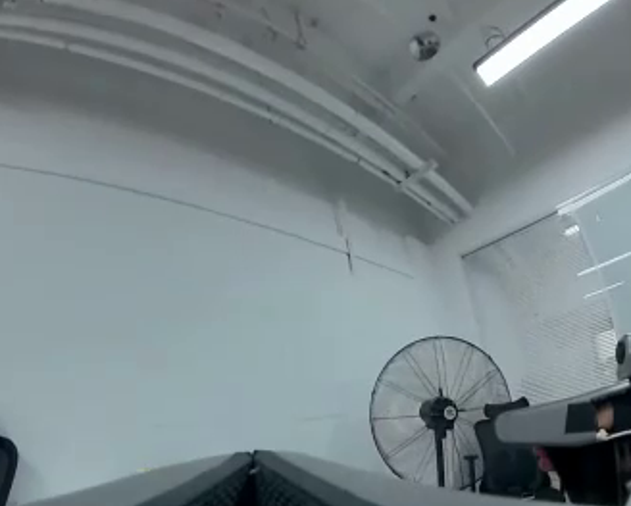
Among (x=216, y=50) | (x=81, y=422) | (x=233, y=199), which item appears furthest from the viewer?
(x=233, y=199)

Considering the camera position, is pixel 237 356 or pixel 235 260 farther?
pixel 235 260

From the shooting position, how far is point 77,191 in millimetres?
1043

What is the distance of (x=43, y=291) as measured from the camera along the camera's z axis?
2.555ft

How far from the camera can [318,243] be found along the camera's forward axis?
6.358 ft

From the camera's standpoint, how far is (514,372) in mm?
2185

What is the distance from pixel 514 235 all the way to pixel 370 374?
77.17 inches

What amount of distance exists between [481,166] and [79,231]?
11.352 feet

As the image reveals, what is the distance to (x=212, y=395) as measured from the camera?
3.387ft

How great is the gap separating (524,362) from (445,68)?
2289mm

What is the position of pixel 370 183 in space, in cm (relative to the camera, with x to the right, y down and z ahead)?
(54.1, -68.2, 292.1)

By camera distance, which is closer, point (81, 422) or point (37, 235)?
point (81, 422)

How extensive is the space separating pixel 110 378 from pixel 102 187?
0.876 m

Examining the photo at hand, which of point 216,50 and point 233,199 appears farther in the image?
point 233,199

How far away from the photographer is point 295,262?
1.710 metres

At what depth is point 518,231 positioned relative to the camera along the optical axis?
2.544 meters

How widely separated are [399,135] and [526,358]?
7.732ft

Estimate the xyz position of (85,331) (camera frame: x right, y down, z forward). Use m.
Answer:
(-0.837, 0.263, 0.824)

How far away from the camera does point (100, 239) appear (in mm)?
1021

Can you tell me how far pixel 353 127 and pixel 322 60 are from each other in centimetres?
58.2

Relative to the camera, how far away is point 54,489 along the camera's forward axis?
1.633 feet

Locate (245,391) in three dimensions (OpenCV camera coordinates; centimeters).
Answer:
(-29.5, 60.3, 113.7)

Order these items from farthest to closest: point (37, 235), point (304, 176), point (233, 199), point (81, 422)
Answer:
point (304, 176), point (233, 199), point (37, 235), point (81, 422)
